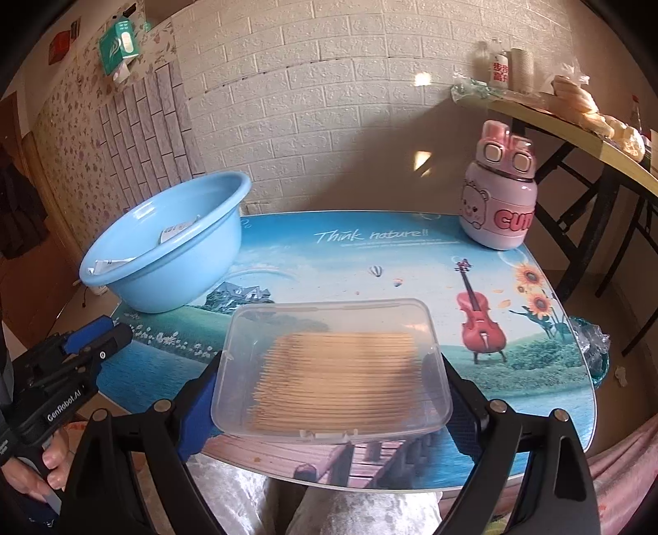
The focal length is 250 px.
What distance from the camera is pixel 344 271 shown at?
27.7 cm

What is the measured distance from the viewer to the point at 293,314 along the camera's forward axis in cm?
11.1

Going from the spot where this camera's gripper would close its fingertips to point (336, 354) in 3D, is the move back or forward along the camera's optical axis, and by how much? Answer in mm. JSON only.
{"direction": "back", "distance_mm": 28}

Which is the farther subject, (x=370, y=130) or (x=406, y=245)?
(x=370, y=130)

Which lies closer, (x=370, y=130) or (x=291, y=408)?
(x=291, y=408)

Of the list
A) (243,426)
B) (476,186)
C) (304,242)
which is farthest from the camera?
(304,242)

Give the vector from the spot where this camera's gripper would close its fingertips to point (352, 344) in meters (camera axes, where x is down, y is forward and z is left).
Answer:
(-0.011, -0.025, -0.008)

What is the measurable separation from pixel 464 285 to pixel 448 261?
0.142 ft

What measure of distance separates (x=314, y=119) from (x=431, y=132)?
14.18 inches

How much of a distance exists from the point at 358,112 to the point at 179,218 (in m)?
0.589

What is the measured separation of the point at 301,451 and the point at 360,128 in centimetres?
78.8

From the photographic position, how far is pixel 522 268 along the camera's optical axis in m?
0.250

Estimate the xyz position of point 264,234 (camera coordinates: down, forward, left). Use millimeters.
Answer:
(-71, 358, 98)

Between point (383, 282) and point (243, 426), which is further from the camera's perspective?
point (383, 282)

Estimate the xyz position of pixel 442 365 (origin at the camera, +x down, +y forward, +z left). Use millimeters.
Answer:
(32, 87, -44)

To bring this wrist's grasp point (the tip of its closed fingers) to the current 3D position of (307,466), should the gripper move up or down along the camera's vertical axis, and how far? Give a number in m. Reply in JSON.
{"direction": "down", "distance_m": 0.084}

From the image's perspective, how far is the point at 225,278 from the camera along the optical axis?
290 mm

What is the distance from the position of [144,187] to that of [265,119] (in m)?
0.703

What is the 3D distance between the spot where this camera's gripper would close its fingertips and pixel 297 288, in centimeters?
14.3

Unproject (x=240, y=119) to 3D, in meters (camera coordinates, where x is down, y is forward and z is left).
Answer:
(-0.543, 0.669, 0.297)

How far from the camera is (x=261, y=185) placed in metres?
0.845

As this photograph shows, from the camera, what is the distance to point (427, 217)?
1.158ft

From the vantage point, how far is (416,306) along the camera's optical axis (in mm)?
105

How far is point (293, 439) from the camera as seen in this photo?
75mm

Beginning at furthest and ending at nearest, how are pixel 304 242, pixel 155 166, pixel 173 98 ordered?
pixel 155 166
pixel 173 98
pixel 304 242

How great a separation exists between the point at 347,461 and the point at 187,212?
15.86 inches

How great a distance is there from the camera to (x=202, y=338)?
22.3cm
